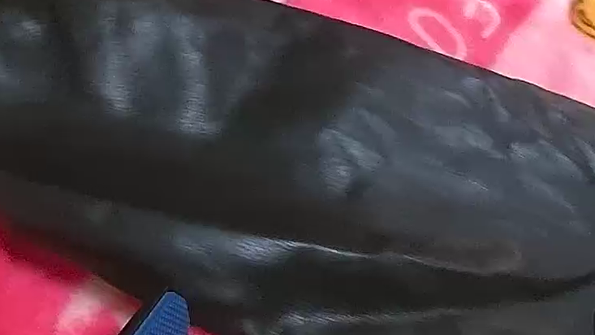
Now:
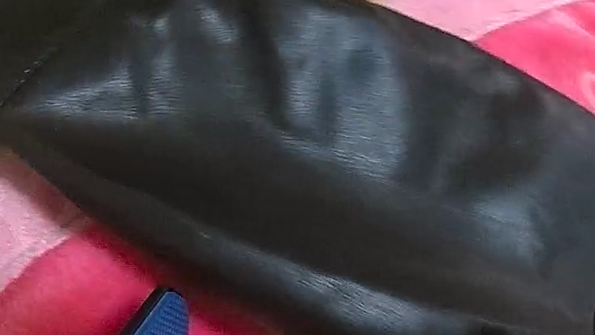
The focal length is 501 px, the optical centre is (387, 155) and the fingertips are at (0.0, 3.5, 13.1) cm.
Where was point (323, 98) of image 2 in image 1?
[117, 71]
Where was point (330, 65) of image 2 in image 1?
[121, 42]
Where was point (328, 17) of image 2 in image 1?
[117, 4]
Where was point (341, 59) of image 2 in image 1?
[131, 36]
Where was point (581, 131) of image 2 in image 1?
[390, 63]
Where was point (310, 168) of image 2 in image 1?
[112, 129]
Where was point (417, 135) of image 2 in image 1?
[209, 88]
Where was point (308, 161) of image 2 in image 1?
[110, 123]
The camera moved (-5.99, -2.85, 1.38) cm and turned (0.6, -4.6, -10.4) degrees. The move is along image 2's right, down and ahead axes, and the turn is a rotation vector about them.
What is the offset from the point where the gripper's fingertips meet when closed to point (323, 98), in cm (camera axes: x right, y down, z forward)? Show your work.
In image 1: (117, 71)
Lens distortion: too large to triangulate
Depth by eye: about 15.3 cm
Right of the camera = (x - centre x) * depth / focal length = (323 - 387) * 15.3 / 501 = -2.0 cm
Down from the camera = (y - centre y) * depth / focal length = (98 - 155) * 15.3 / 501 = -1.7 cm
Offset = (right, down, depth) - fingertips = (-2.0, -1.7, 15.3) - (0.0, 3.5, 13.1) = (-2.0, -5.2, 2.2) cm
Would the fingertips close on that exact spot? no
